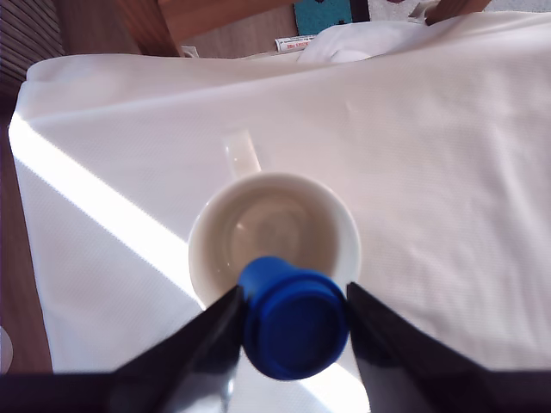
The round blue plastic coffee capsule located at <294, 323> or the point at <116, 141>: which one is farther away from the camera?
I think the point at <116, 141>.
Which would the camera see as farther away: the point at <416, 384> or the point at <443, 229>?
It's the point at <443, 229>.
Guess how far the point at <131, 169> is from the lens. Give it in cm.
Estimated at 25.9 cm.
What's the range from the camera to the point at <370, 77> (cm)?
27.2 cm from the camera.
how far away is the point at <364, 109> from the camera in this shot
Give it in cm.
Close to 27.2 cm.
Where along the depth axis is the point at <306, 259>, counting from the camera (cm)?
About 26.6 cm.
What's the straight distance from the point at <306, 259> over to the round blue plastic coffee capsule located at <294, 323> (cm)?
Straight line: 15.3 cm.
